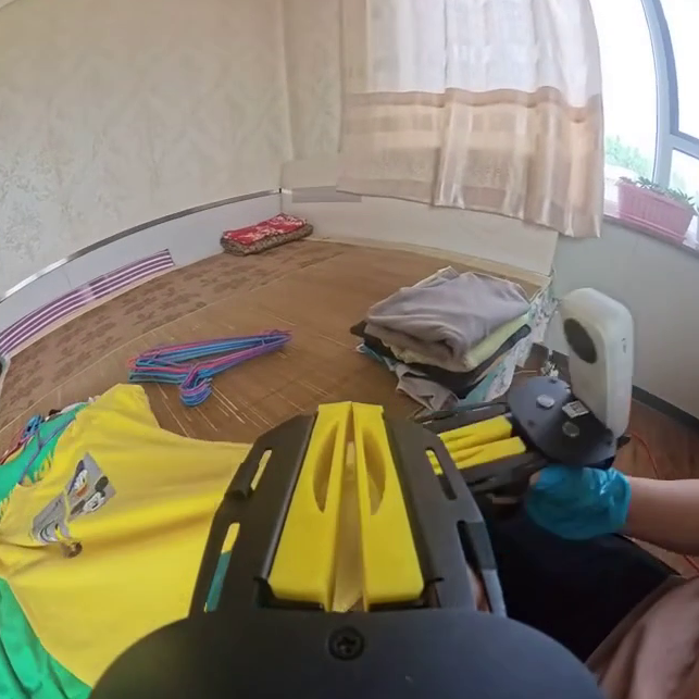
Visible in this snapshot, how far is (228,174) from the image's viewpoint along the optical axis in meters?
2.182

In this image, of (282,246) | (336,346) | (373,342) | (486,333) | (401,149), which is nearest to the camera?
(486,333)

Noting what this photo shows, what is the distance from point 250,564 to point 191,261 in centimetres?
254.7

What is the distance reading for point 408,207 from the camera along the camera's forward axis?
1.816 meters

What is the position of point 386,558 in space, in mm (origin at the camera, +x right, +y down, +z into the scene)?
(8, 47, 59)

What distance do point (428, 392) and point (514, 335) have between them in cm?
29.7

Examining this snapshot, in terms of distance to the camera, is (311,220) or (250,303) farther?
(311,220)

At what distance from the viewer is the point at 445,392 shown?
0.658m

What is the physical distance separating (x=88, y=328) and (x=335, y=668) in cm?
197.5

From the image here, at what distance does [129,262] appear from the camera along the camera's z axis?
183.2 cm

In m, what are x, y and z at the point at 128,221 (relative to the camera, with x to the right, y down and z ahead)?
(-1.514, -0.951, 1.744)

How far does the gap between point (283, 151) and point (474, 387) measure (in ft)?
8.874

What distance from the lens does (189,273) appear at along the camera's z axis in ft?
6.235

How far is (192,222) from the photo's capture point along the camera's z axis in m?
2.096

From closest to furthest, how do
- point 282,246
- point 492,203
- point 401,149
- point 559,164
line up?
point 559,164 → point 492,203 → point 401,149 → point 282,246

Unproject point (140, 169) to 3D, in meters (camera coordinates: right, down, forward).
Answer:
(-1.424, -1.310, 1.671)

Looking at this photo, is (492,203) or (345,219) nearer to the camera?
(492,203)

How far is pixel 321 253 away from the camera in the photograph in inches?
74.22

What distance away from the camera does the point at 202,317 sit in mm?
1207

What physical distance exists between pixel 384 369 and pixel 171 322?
3.232 ft

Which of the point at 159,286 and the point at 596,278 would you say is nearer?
the point at 596,278

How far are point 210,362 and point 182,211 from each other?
6.102ft

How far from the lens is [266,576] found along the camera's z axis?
0.055 meters
